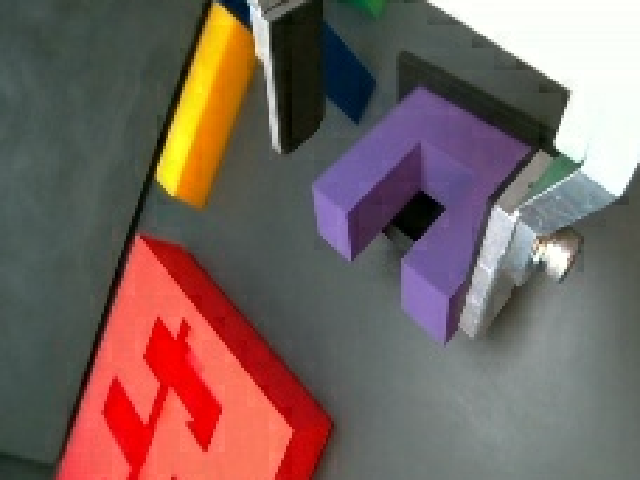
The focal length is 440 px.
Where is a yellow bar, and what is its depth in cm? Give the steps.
Pixel: (225, 60)
Opposite edges: (181, 96), (234, 114)
Apparent size = √((234 − 181)² + (114 − 96)²) = 56 px
Actual size ≈ 5.1 cm
Depth = focal length × actual size ÷ apparent size = 440 × 5.1 ÷ 56 = 40.1 cm
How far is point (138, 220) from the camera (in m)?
0.510
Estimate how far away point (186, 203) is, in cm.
46.6
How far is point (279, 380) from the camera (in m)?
0.350
